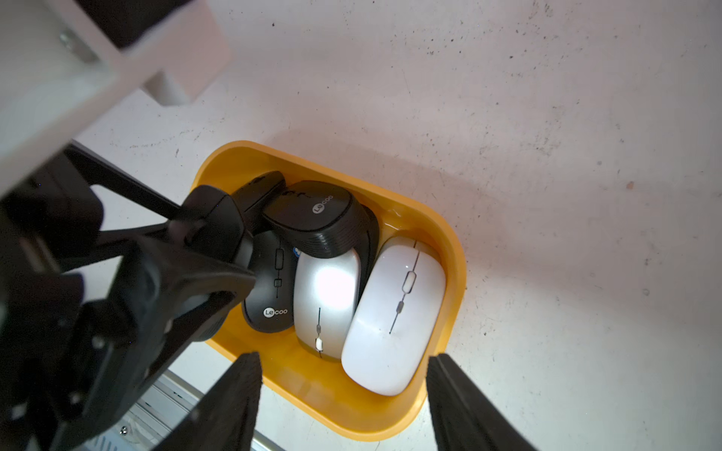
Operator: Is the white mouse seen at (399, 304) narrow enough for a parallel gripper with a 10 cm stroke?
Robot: yes
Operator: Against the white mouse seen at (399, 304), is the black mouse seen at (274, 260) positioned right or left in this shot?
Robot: left
